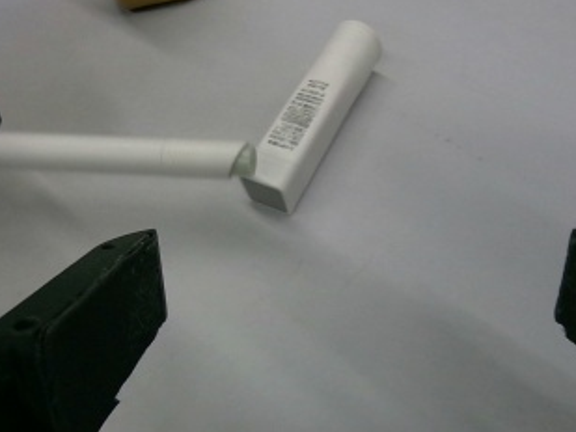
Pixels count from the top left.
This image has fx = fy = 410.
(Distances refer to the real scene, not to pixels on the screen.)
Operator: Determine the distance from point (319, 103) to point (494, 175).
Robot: It's about 7.4cm.
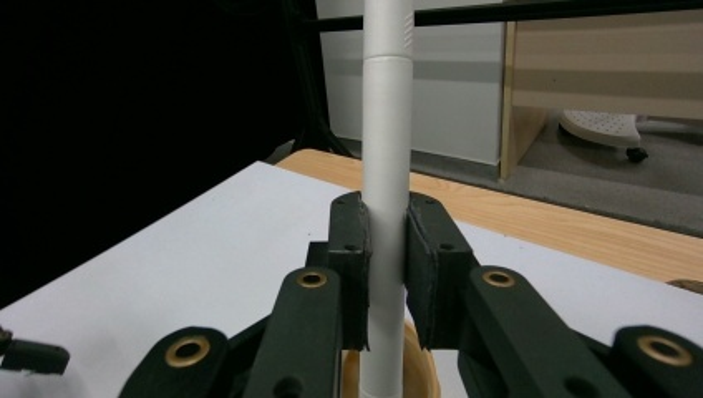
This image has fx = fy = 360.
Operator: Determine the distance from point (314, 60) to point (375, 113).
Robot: It's about 142.0cm.
